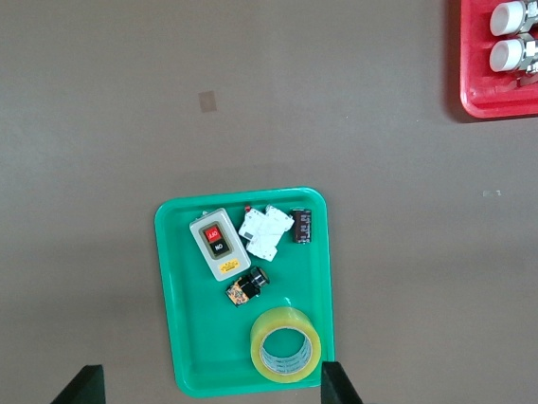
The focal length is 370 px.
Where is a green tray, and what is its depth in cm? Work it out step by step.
Position in the image: (208, 327)
Edges: (165, 300), (330, 284)
Apparent size = sqrt((330 - 165)^2 + (300 - 284)^2) = 166 px
Physical size: about 26.5 cm
Distance = focal length * physical size / apparent size = 370 * 26.5 / 166 = 59.1 cm
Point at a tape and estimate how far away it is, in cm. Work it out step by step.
Position in the image: (290, 369)
Edges: (286, 307), (286, 382)
Apparent size = 382 - 307 = 75 px
Physical size: about 11.8 cm
Distance = focal length * physical size / apparent size = 370 * 11.8 / 75 = 58.2 cm
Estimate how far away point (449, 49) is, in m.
0.544
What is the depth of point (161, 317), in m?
0.613
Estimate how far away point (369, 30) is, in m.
0.539
